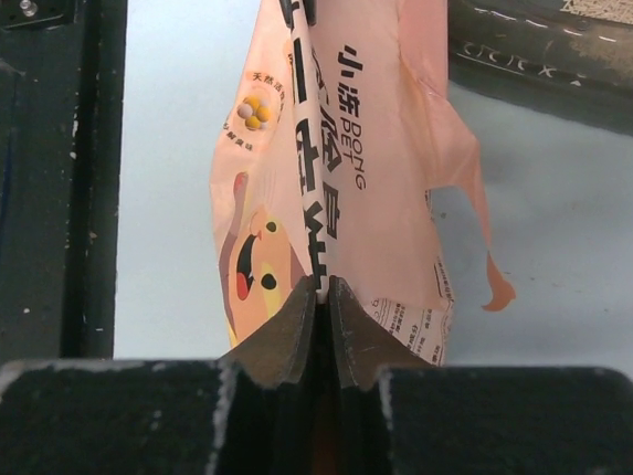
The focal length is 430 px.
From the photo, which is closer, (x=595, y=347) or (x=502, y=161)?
(x=595, y=347)

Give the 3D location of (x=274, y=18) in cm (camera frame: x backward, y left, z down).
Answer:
(-19.4, 1.9, -9.9)

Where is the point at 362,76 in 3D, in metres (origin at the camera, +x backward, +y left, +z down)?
(-0.200, -0.021, -0.075)

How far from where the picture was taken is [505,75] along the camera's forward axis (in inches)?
10.40

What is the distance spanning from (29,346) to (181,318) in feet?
0.401

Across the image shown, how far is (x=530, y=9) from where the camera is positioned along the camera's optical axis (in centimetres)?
23.6

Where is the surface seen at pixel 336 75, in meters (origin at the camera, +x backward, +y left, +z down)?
(-0.189, -0.009, -0.071)

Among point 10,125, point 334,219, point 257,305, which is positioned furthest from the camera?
point 10,125

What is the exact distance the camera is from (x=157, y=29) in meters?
0.385

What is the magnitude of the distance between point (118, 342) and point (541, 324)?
0.298 m

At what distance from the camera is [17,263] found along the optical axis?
1.138 feet

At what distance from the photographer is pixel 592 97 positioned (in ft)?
0.805

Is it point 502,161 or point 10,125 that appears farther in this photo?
point 10,125

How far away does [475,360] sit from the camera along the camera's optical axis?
277 millimetres

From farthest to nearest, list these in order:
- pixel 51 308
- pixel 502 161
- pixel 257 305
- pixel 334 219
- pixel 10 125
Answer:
pixel 10 125, pixel 51 308, pixel 502 161, pixel 257 305, pixel 334 219

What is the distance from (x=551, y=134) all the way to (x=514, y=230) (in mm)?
77

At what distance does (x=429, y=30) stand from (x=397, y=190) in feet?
0.292

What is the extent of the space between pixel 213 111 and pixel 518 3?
0.760 feet

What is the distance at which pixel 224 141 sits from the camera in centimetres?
22.2

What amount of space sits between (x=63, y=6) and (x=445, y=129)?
0.378m

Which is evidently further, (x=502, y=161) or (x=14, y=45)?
(x=14, y=45)

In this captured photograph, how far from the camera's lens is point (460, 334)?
28.3 cm

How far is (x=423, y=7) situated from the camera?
21.7 centimetres
